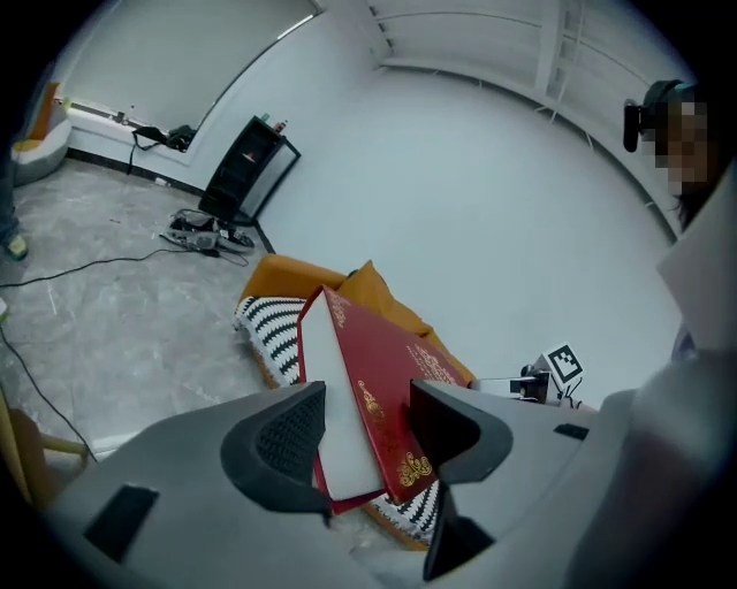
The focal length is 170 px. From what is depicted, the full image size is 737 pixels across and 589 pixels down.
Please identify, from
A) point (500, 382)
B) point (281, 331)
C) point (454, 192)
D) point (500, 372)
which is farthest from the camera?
point (454, 192)

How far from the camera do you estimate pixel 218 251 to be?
1081 mm

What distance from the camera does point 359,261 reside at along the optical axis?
48.12 inches

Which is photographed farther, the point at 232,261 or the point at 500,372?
the point at 232,261

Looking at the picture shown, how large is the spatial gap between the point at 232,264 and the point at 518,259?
1941 mm

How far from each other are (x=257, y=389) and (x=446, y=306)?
1.073m

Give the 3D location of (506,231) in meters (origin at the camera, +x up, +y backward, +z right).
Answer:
(0.379, -0.821, 0.793)

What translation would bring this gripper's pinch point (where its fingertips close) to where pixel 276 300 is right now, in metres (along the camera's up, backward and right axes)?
(0.038, -0.618, -0.416)

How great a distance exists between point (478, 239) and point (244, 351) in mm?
1439

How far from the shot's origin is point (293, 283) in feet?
2.536

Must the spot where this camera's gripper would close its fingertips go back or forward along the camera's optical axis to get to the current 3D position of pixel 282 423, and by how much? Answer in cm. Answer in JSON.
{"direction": "back", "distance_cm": 5.4}

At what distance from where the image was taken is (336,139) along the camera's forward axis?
4.574 ft

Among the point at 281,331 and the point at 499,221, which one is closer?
the point at 281,331

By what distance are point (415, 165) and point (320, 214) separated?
0.860m

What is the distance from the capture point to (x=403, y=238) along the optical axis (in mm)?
1089

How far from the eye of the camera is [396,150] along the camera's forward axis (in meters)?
1.134

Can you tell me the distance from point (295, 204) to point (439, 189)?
1.337m

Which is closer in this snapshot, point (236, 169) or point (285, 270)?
point (285, 270)

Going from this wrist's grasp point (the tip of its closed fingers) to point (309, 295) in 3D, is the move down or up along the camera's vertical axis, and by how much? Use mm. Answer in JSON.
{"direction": "up", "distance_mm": 65}

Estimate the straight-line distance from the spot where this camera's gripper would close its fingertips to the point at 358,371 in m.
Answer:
0.021

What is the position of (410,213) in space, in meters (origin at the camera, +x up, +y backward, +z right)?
(0.559, -1.079, 0.279)

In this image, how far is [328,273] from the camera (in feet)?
3.156

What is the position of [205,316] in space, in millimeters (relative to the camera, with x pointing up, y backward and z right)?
(-105, -730, -868)

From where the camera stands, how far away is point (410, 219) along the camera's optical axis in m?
1.077

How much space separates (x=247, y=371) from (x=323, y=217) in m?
1.258

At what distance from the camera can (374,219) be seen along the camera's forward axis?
3.894 feet

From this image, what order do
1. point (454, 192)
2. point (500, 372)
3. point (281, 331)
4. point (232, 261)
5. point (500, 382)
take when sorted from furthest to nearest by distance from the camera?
point (232, 261) > point (454, 192) > point (500, 372) > point (281, 331) > point (500, 382)
